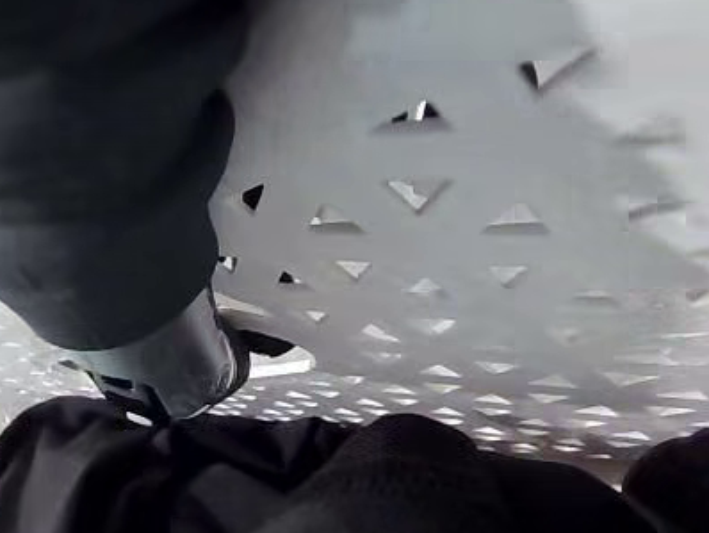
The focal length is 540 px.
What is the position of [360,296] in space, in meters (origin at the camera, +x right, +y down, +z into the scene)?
(0.001, 0.006, 0.101)

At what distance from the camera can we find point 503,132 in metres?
0.07

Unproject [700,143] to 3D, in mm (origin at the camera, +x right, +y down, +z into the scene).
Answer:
(38, -14, 68)

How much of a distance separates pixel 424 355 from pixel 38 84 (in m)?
0.09

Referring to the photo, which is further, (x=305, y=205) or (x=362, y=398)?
(x=362, y=398)

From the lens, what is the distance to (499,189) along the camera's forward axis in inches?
3.07

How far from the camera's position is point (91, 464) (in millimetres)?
140

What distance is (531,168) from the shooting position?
7.5 centimetres

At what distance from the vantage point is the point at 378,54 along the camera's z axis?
0.06m

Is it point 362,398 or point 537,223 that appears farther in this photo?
point 362,398

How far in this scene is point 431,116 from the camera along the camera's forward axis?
6.9 centimetres

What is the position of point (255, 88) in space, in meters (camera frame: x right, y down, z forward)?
(-0.013, -0.023, 0.068)

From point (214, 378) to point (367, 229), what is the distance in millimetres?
42

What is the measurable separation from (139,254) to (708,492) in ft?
0.35

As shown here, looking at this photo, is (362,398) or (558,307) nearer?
(558,307)

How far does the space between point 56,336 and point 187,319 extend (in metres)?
0.02

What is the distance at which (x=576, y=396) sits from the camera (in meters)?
0.12

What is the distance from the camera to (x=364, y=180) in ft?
0.26

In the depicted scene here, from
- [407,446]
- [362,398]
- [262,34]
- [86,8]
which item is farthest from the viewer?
[362,398]

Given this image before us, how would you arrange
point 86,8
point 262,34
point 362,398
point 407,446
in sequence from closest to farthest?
1. point 86,8
2. point 262,34
3. point 407,446
4. point 362,398

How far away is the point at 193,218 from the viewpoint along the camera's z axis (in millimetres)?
69

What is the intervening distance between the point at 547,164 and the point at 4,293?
7.2 cm

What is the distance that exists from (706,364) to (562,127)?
0.201ft
